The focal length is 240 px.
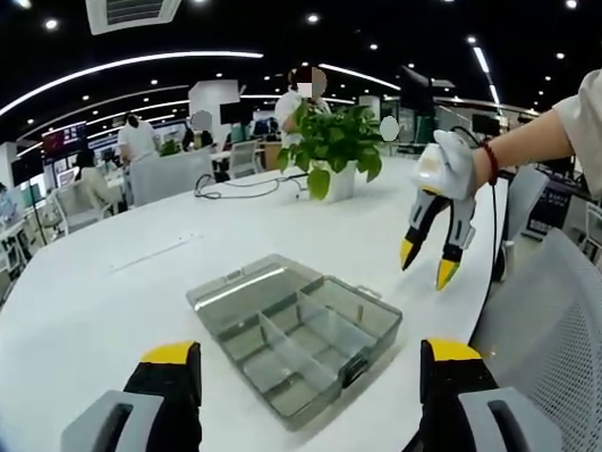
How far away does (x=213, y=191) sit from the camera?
3.268 feet

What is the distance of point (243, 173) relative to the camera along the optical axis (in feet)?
9.964

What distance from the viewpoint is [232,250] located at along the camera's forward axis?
480 millimetres

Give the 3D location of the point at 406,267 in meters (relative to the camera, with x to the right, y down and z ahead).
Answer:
(0.160, 0.062, 0.334)

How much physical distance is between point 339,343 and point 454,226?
20.4cm

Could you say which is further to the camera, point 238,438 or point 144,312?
point 144,312

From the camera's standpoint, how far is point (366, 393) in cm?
18.2

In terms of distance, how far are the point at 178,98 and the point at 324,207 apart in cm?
612.7

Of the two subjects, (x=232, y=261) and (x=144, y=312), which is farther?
(x=232, y=261)

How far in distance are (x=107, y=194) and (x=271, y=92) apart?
4813 mm

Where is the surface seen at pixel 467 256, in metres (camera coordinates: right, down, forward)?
(0.330, 0.056, 0.389)

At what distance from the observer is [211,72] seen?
448.3 cm

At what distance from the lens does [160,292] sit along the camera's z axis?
34.8 centimetres

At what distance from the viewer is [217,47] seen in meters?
3.299

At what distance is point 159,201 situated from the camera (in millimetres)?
959

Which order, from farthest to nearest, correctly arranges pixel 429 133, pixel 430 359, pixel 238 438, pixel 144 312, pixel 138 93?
pixel 138 93 → pixel 429 133 → pixel 144 312 → pixel 238 438 → pixel 430 359

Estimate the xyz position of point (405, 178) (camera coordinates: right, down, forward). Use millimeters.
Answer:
(491, -228, 1043)

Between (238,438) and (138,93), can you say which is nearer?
(238,438)

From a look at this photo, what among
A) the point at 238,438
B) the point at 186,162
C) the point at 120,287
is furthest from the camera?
the point at 186,162

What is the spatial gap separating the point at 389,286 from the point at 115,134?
614.9 cm

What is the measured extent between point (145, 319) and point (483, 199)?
1091 millimetres

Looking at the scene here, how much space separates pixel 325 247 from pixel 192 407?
1.367 ft

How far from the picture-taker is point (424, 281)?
0.339 metres
